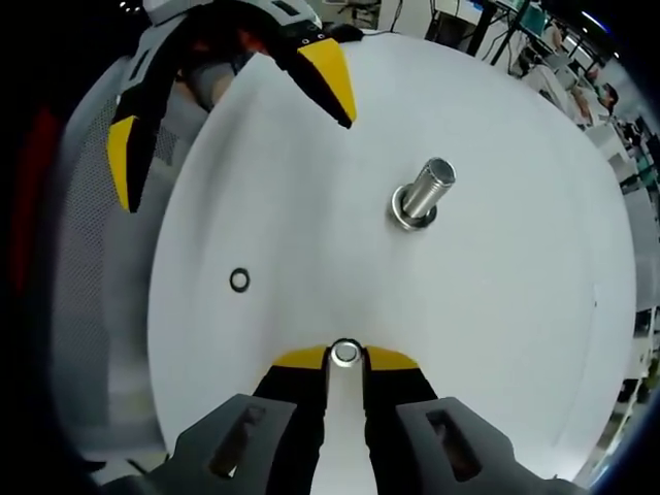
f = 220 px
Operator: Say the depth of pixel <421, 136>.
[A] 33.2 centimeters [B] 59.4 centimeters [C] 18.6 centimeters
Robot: C
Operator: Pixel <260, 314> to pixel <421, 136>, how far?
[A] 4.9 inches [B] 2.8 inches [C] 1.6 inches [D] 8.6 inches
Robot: D
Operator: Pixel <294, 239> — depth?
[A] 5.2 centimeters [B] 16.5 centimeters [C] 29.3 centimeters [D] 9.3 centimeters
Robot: B
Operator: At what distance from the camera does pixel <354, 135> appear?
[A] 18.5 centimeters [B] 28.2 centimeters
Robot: A
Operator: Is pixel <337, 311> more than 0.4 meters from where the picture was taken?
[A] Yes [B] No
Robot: B
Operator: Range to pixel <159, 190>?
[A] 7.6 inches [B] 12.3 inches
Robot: A
